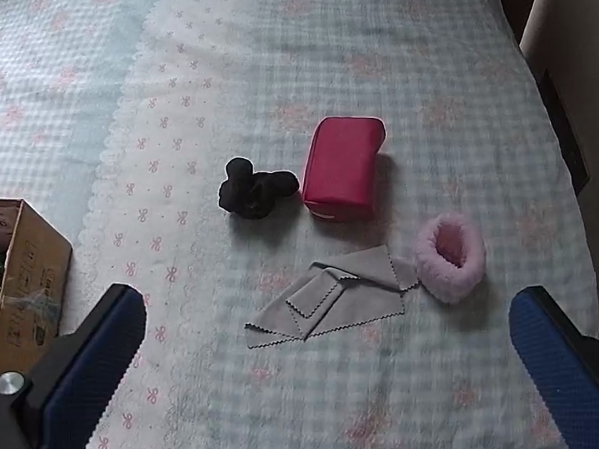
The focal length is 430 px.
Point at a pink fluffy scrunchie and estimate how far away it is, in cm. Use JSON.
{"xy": [451, 258], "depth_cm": 36.2}
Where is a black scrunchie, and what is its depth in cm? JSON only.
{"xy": [257, 188], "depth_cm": 40.7}
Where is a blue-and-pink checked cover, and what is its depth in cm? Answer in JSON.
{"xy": [253, 52], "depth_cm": 55.2}
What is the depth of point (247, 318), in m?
0.374
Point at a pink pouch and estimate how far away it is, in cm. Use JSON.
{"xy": [345, 169], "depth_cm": 40.0}
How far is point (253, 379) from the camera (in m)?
0.341
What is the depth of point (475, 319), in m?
0.358
